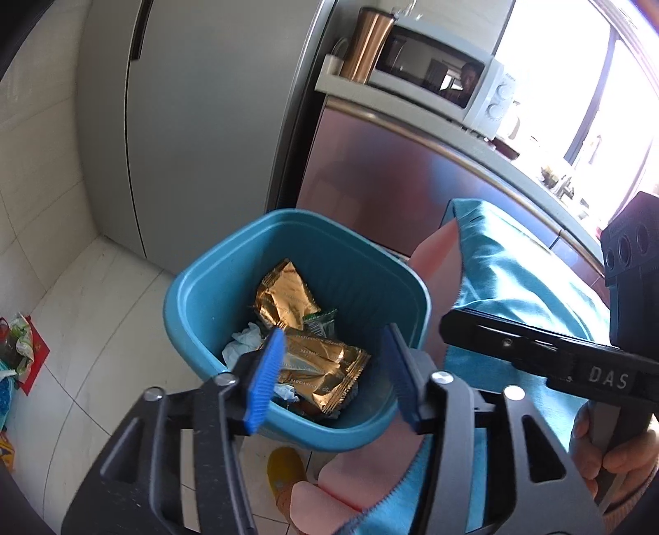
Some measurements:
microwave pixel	(x=437, y=74)
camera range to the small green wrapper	27.5 centimetres
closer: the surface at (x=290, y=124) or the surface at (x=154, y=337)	the surface at (x=290, y=124)
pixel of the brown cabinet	(x=391, y=177)
